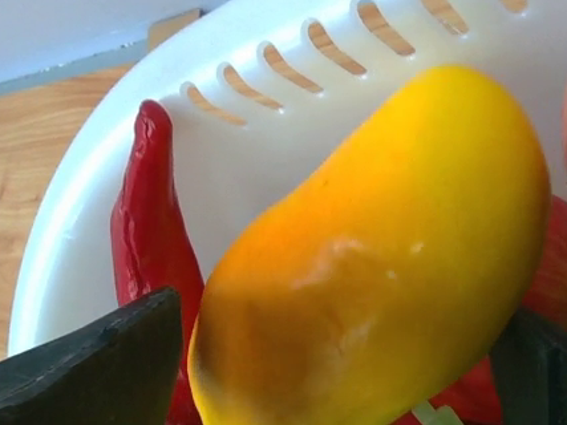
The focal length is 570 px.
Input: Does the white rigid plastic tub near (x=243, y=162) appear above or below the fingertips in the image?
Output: above
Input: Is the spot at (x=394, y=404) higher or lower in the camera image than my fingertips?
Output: lower
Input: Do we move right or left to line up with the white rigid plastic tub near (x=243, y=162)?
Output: left
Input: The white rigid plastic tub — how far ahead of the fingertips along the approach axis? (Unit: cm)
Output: 2.5
